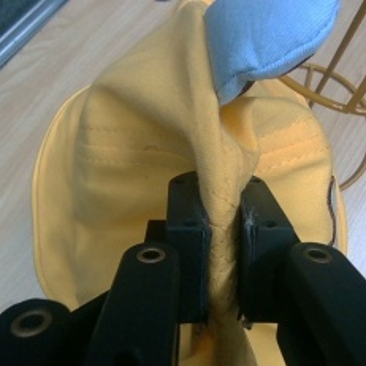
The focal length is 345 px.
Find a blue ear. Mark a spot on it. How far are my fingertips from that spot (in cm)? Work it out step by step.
Where the fingertips would meet: pixel (211, 213), depth ≈ 11.4 cm
Blue ear: pixel (262, 37), depth ≈ 8.3 cm
Forward = object depth - fingertip depth = 8.3 - 11.4 = -3.1 cm
Right of the fingertips ≈ 1.0 cm
Down from the fingertips ≈ -4.4 cm
Distance = √(forward² + right² + down²) = √((-3.1)² + 1.0² + (-4.4)²) = 5.5 cm
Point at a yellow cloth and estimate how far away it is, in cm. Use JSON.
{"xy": [132, 149], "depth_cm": 13.3}
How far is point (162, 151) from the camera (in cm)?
12.8
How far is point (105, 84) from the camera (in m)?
0.127
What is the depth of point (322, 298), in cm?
6.0
